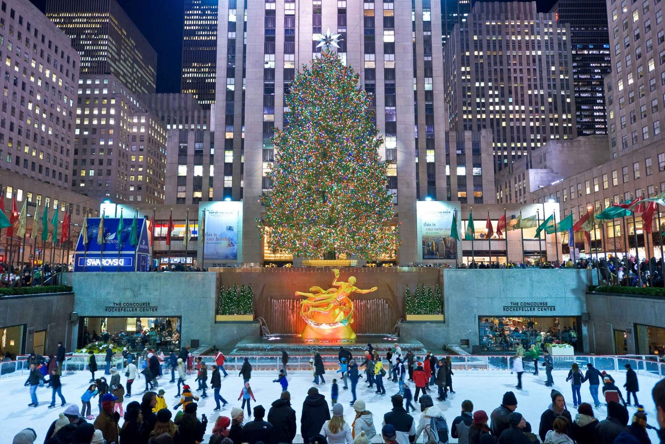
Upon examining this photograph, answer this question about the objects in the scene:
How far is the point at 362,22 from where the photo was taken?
54964 mm

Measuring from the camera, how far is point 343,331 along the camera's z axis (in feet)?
93.9

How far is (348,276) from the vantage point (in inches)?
1293

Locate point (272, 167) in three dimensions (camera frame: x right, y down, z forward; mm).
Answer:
(-5042, -4625, 39951)

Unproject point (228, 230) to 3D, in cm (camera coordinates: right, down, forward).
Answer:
(-1117, 92, 5081)

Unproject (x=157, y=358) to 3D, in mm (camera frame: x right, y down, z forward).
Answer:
(-6605, 5165, 17901)

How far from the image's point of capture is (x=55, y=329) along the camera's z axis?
28.7 metres

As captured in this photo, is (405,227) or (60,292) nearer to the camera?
(60,292)

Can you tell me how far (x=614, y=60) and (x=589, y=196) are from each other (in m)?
26.2

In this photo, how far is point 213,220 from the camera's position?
167 ft

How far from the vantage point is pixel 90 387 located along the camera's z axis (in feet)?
44.0

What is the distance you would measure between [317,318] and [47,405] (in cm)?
1559

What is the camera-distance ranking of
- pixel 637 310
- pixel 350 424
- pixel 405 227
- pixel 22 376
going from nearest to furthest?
1. pixel 350 424
2. pixel 22 376
3. pixel 637 310
4. pixel 405 227

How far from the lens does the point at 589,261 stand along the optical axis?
1352 inches

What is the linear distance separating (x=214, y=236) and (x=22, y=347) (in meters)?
25.7

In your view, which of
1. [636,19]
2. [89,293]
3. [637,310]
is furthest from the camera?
[636,19]

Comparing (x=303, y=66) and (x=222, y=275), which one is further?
(x=303, y=66)

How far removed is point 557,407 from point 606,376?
14.2 feet

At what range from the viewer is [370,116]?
48.1m

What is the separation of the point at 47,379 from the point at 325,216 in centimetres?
2145

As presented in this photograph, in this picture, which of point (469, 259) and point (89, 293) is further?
point (469, 259)

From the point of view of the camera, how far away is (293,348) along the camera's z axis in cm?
2669

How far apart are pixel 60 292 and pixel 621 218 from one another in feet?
201
